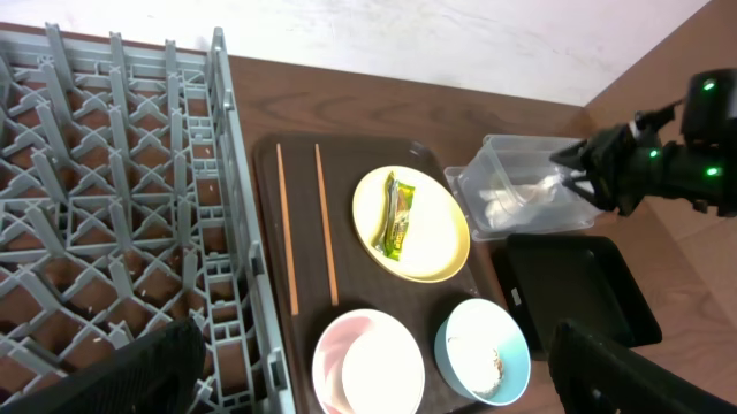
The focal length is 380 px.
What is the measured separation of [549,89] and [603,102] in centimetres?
18.7

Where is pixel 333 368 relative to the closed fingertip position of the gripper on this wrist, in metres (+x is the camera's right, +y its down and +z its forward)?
(-0.039, 0.137, 0.298)

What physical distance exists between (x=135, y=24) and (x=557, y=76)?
0.836 meters

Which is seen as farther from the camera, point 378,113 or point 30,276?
point 378,113

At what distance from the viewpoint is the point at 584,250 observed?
2.210ft

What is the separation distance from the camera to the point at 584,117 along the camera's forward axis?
97.4 cm

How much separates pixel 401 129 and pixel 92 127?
0.438 meters

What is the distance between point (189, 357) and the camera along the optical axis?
9.7 centimetres

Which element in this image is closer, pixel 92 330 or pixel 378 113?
pixel 92 330

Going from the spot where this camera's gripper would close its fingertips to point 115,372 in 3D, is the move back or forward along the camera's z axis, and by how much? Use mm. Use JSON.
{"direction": "back", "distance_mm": 25}

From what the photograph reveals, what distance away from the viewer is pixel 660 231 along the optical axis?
83.4 centimetres

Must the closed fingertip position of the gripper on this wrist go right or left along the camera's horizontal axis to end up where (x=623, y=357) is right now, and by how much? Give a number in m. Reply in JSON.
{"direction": "right", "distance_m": 0.050}

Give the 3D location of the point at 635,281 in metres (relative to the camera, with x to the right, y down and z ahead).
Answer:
(0.453, 0.127, 0.636)

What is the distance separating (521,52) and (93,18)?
0.726m

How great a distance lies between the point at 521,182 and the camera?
0.674 metres

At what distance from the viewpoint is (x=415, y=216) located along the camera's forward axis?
21.86 inches

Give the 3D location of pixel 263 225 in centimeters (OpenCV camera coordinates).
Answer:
(-13.0, 2.3, 45.1)

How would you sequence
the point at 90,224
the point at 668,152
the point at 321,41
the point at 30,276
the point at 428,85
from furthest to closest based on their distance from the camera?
the point at 428,85
the point at 321,41
the point at 668,152
the point at 90,224
the point at 30,276

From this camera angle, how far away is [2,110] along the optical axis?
381mm

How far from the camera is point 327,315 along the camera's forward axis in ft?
1.401

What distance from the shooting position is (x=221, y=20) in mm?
528

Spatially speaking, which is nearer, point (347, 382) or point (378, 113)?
point (347, 382)

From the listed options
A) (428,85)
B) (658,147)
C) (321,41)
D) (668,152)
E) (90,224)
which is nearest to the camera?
(90,224)

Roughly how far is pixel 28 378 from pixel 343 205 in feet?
1.151

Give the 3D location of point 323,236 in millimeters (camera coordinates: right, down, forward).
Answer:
(-61, 37, 478)

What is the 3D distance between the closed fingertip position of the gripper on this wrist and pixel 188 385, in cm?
4.8

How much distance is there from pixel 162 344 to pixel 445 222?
20.26 inches
